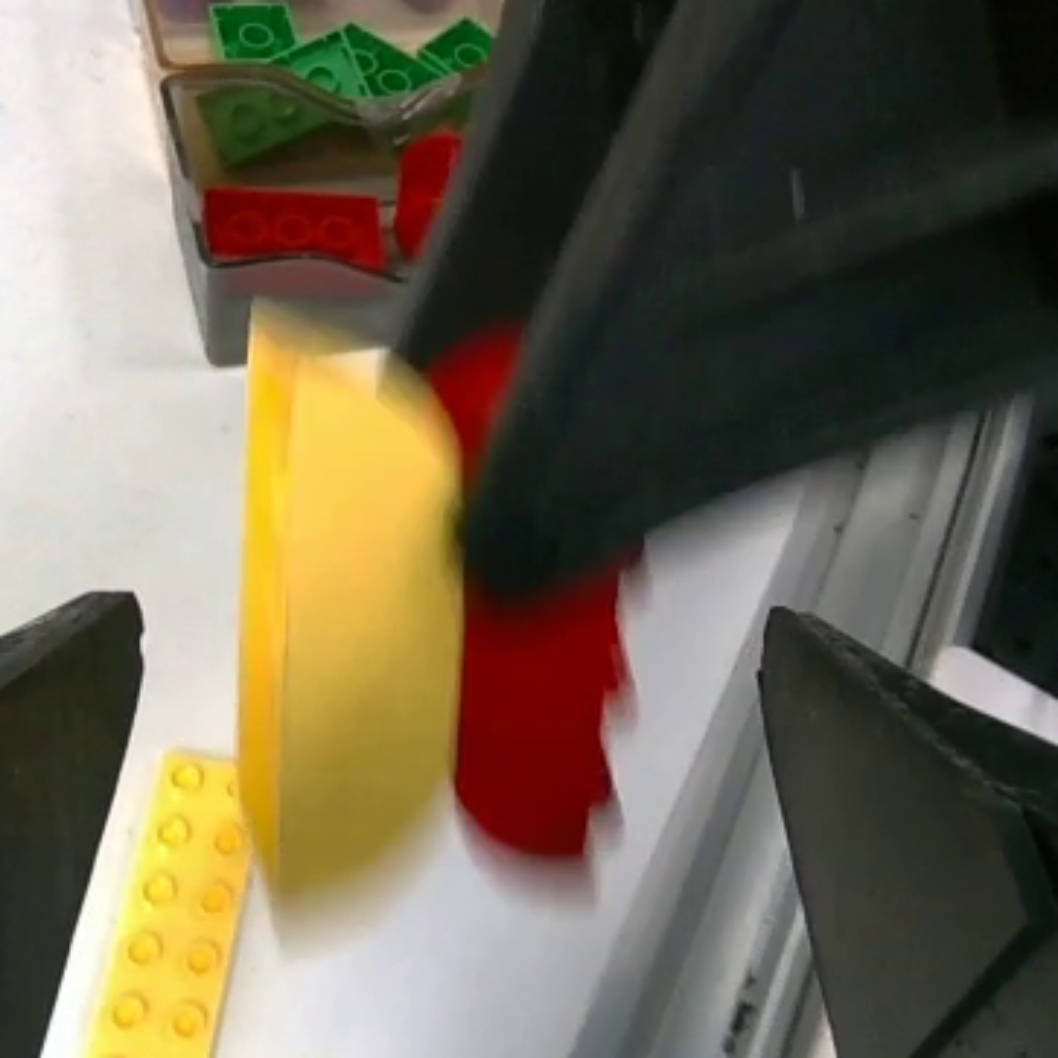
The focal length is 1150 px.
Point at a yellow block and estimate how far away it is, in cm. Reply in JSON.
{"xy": [351, 654], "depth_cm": 11.7}
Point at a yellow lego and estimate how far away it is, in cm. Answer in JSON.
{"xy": [161, 1001], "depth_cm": 30.8}
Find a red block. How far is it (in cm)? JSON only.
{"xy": [252, 222], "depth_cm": 40.6}
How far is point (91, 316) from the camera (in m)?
0.406
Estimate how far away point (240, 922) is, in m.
0.326
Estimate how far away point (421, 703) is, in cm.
12.2
